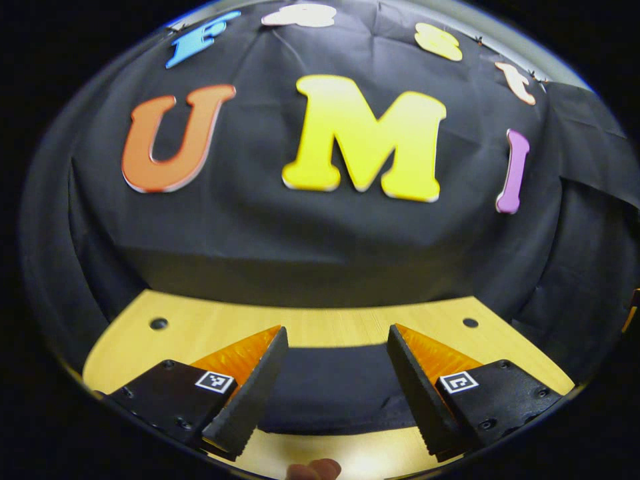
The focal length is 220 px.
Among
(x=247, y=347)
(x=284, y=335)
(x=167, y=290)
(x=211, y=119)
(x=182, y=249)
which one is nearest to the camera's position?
(x=247, y=347)

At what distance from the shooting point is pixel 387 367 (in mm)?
328

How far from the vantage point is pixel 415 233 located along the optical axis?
0.463m

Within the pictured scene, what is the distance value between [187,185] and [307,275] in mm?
352

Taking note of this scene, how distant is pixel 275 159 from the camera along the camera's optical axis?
15.18 inches

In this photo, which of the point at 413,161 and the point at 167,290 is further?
the point at 167,290

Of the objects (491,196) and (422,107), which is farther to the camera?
(491,196)

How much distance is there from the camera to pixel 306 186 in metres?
0.405

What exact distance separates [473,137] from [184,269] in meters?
0.838

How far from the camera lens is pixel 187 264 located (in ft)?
1.413

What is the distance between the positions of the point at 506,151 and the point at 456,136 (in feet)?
0.771

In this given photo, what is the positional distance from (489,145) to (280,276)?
0.702 meters

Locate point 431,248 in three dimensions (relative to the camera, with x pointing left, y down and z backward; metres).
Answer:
(-0.281, 0.023, -0.484)

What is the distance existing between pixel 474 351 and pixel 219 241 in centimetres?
67.0

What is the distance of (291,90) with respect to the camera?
341 mm

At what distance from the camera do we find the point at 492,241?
513mm

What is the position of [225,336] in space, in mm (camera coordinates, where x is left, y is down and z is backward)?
(214, 233, -388)

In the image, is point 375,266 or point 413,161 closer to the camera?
point 413,161

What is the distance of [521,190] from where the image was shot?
456 mm

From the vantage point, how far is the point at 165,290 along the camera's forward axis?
1.598 feet

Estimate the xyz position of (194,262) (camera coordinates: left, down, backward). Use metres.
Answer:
(0.292, 0.055, -0.429)

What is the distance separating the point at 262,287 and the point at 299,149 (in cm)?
35.3

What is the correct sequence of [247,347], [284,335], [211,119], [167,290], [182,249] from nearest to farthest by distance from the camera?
1. [247,347]
2. [284,335]
3. [211,119]
4. [182,249]
5. [167,290]
